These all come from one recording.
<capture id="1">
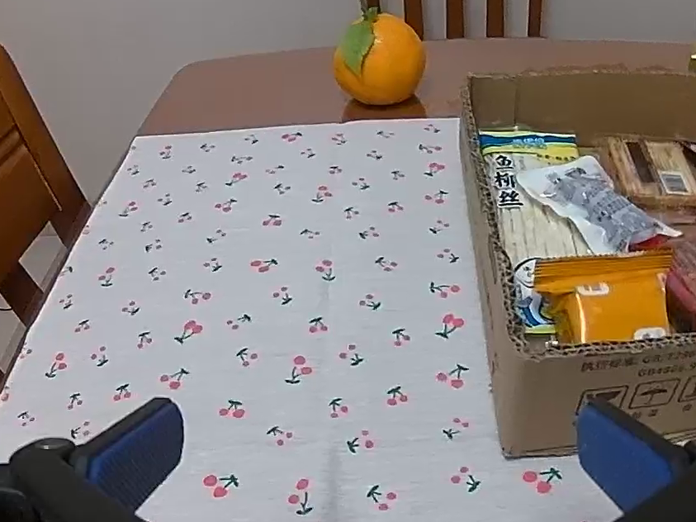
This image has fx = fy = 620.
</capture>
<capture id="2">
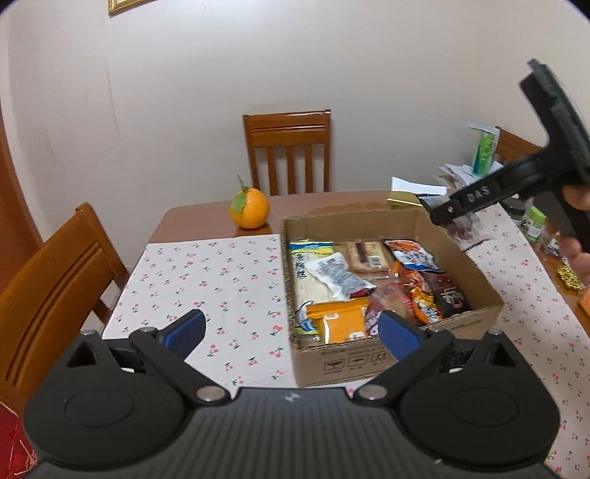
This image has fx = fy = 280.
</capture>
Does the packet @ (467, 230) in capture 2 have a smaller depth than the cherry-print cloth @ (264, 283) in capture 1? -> Yes.
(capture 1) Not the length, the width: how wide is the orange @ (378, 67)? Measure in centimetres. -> 7.5 cm.
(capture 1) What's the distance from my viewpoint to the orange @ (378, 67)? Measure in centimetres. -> 48.8 cm.
